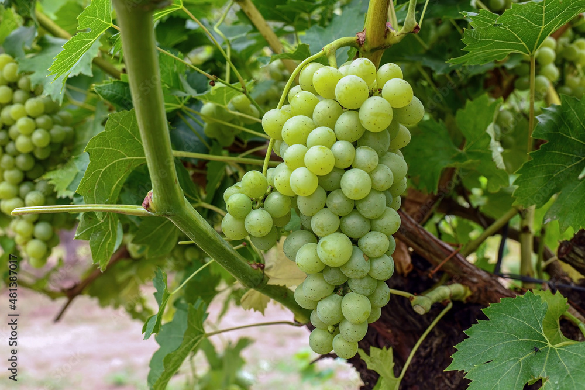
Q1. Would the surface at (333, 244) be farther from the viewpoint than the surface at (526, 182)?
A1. No

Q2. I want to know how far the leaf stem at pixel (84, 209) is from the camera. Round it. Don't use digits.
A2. Thirteen inches

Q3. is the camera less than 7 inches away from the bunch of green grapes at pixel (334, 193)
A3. No

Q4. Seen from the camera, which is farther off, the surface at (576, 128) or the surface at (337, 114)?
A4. The surface at (576, 128)

